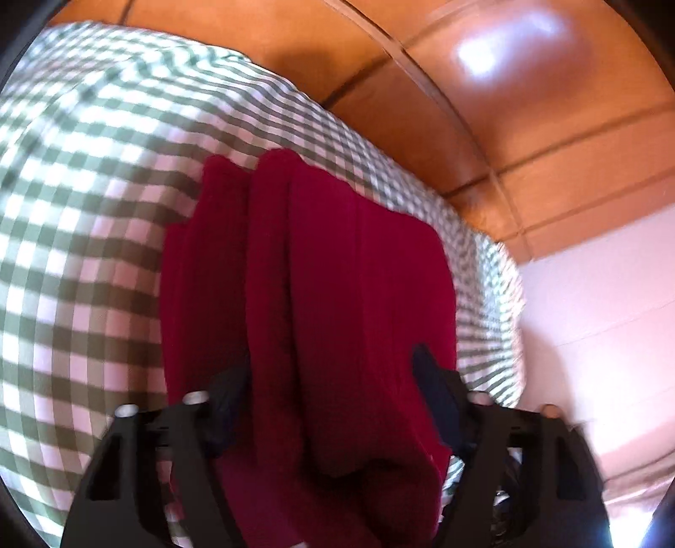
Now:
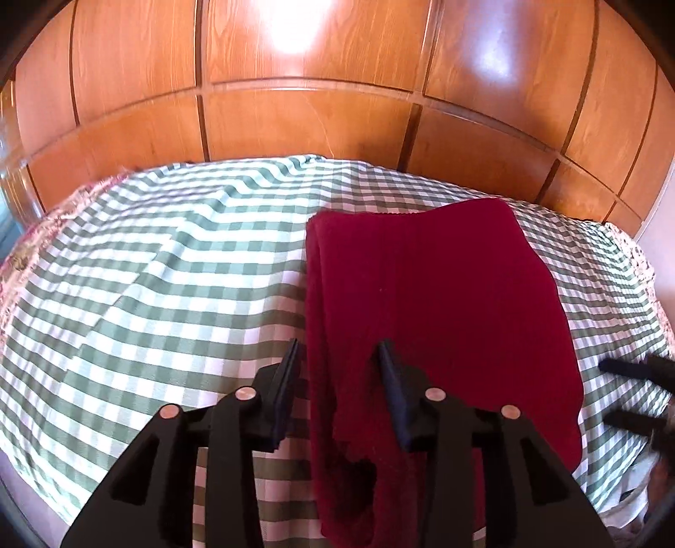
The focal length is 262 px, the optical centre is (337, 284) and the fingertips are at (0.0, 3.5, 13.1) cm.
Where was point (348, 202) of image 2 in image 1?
[247, 127]
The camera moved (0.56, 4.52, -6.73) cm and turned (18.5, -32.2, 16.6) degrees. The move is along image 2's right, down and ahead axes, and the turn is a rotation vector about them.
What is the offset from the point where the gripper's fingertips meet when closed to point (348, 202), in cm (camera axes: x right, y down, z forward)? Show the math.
In image 1: (247, 127)
Lens distortion: too large to triangulate
Estimated depth ≈ 32.5 cm
Right of the camera ≈ 1.5 cm
Down from the camera ≈ -10.5 cm
From the fingertips = (right, down, depth) - fingertips = (1.5, -10.5, 32.5) - (0.0, 3.5, 13.1) = (1.5, -14.0, 19.4) cm
Would the fingertips close on that exact spot? no
